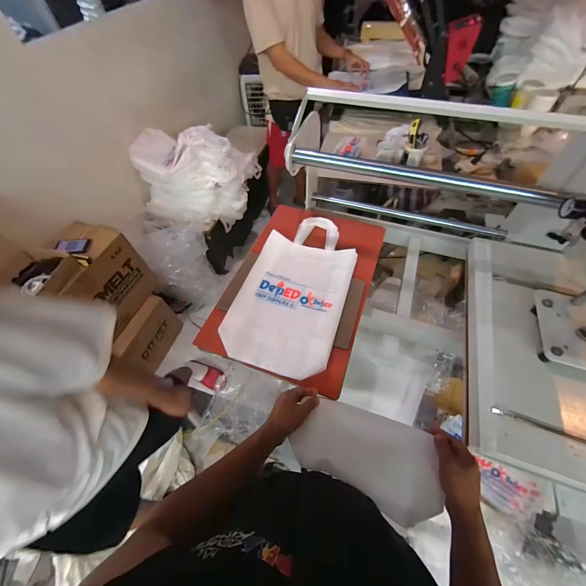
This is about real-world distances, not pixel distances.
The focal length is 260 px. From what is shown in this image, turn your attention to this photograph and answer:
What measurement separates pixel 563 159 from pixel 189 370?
1.577 metres

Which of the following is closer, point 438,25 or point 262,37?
point 438,25

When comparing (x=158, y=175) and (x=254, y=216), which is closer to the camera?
(x=158, y=175)

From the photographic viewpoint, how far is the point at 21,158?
1057 mm

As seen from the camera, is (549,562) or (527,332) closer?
(527,332)

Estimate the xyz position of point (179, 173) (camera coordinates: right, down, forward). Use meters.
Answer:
(-0.616, -0.652, 1.433)

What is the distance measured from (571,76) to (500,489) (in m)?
2.021

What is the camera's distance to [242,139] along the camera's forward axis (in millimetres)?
2405

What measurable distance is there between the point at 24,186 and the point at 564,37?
2661 mm

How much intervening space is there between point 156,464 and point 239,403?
1.467ft

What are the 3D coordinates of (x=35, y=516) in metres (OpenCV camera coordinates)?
(-0.500, 0.433, 0.511)

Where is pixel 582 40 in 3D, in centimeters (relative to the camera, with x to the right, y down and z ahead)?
(151.6, -131.9, 137.9)

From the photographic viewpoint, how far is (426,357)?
0.936 metres

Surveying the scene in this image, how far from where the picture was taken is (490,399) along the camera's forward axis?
566 mm

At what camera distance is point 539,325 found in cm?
63.4

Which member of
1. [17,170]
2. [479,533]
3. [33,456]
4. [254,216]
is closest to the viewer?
[479,533]

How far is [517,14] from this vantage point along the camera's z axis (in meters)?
1.584

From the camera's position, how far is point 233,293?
79.3 centimetres

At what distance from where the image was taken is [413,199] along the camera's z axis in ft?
6.655

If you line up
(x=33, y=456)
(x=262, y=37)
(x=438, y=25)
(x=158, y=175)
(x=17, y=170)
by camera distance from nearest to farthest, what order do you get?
(x=33, y=456) < (x=17, y=170) < (x=438, y=25) < (x=262, y=37) < (x=158, y=175)

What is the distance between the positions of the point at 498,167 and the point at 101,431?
167.3cm

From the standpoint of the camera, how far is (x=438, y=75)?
1.340 metres

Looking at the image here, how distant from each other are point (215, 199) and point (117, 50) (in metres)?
0.868
